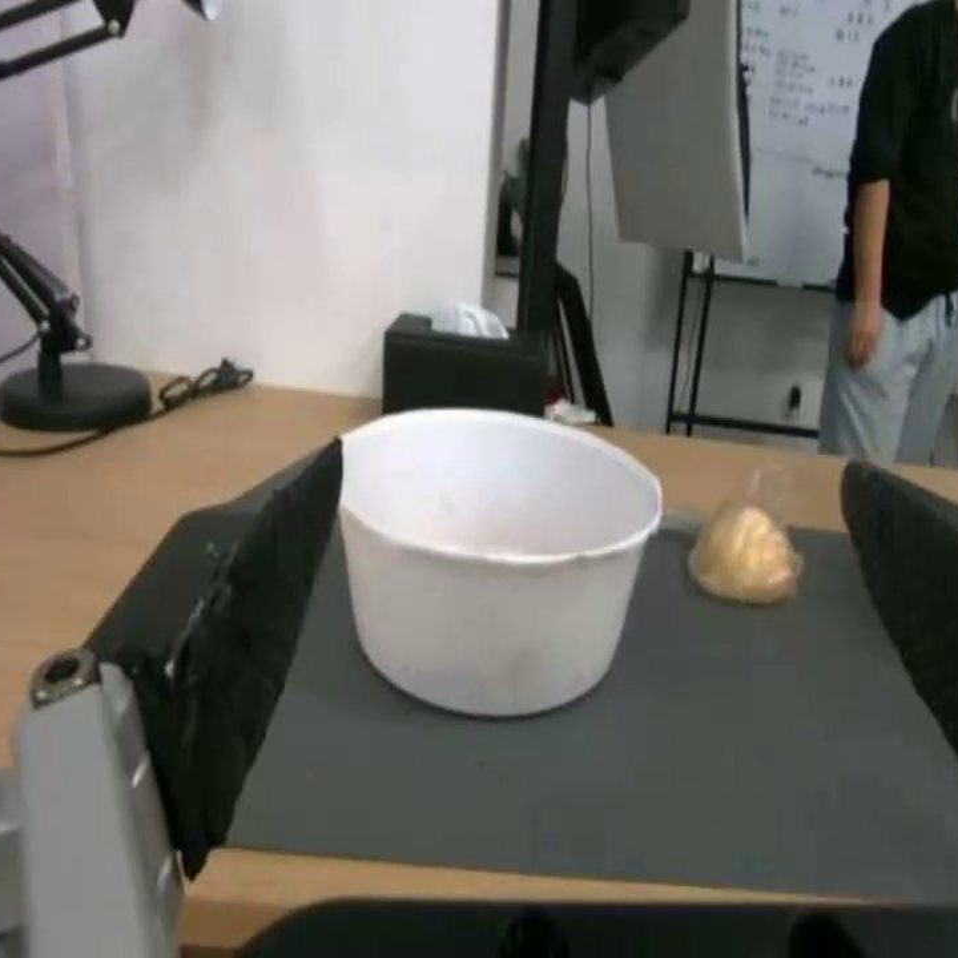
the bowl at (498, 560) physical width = 7.0 in
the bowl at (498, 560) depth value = 13.5 in
